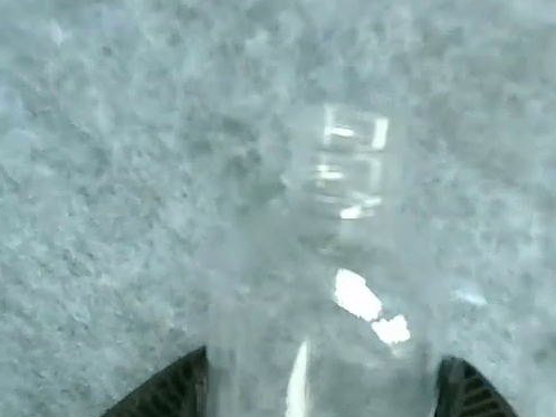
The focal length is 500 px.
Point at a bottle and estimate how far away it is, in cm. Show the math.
Pixel: (320, 405)
Edges: (212, 316), (427, 330)
Apparent size = sqrt((427 - 212)**2 + (330 - 316)**2) = 215 px
Actual size ~ 4.9 cm
Depth = focal length * actual size / apparent size = 500 * 4.9 / 215 = 11.4 cm
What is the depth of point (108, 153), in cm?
10.0
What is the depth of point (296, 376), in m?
0.12
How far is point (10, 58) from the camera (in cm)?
9.3
